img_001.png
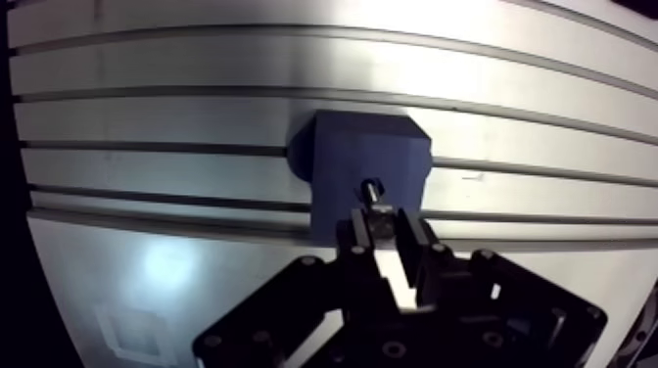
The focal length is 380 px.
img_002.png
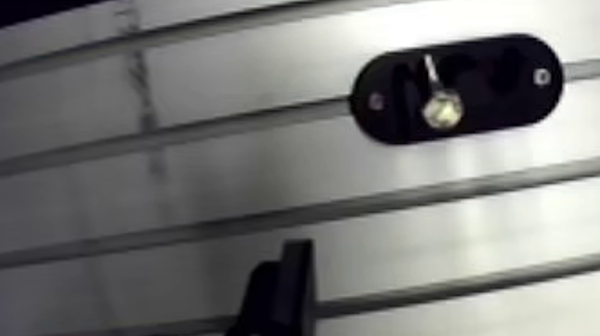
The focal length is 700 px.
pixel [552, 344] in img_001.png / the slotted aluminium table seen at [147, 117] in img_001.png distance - 32.0 centimetres
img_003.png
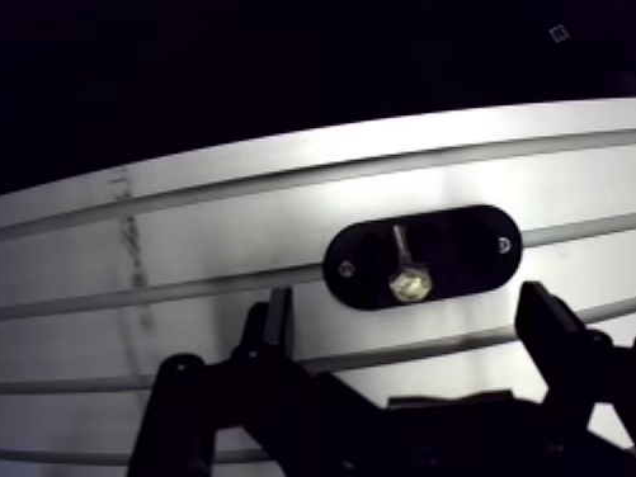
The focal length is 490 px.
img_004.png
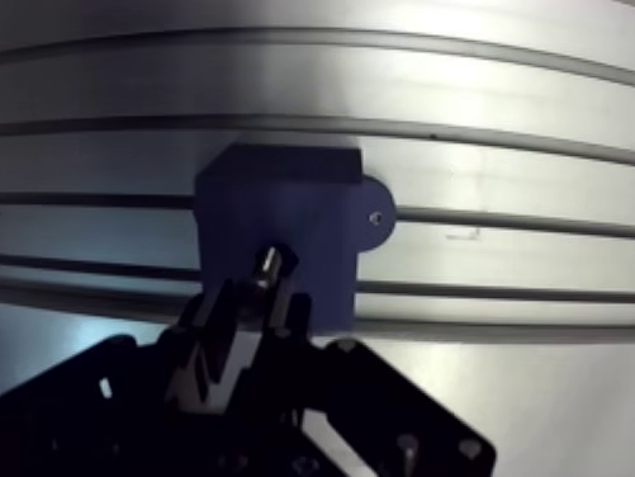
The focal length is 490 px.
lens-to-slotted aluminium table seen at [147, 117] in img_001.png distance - 29.9 centimetres
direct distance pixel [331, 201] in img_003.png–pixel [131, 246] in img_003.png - 11.4 centimetres
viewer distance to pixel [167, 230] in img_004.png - 29.9 centimetres
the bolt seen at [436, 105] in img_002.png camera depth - 28.4 centimetres
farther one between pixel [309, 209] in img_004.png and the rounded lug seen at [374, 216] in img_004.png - the rounded lug seen at [374, 216] in img_004.png
